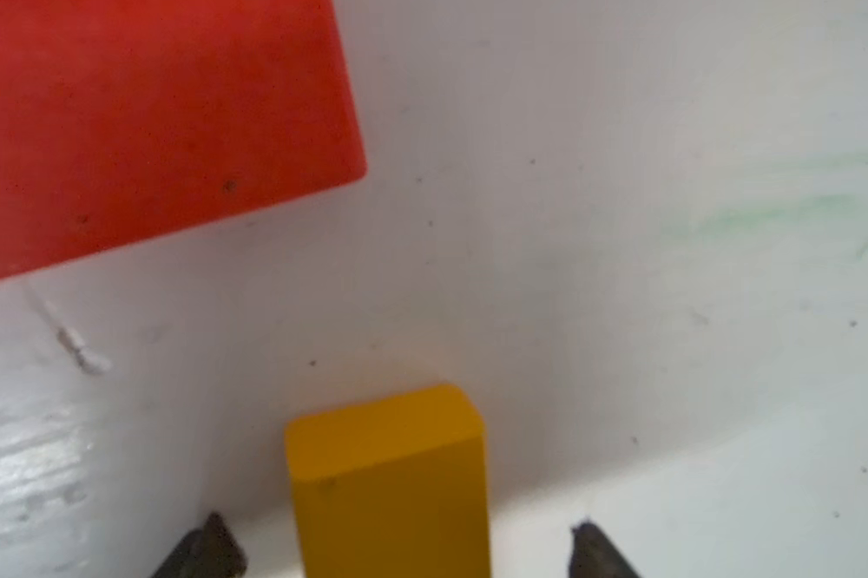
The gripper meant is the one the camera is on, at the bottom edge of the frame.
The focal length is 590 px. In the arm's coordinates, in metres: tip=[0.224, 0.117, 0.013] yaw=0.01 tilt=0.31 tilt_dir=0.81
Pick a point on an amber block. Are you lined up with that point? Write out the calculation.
Amber block: at (392, 565)
Going straight down, the gripper lands at: (383, 558)
Offset right in the picture ≈ -0.001 m
Offset up in the picture ≈ 0.009 m
Picture right, in the arm's axes = (cos(yaw), sin(yaw)) = (cos(0.01), sin(0.01)) = (1.000, 0.010)
Picture up, in the arm's axes = (-sin(yaw), cos(yaw)) = (-0.010, 1.000)
Move = offset right × picture right + offset up × picture up = -0.001 × (1.000, 0.010) + 0.009 × (-0.010, 1.000) = (-0.001, 0.009) m
Target = tip + move = (0.224, 0.117) + (-0.001, 0.009) = (0.223, 0.126) m
Length of the move = √((-0.001)² + 0.009²) = 0.009 m
Lined up (within 0.02 m)? 0.009 < 0.02, so yes
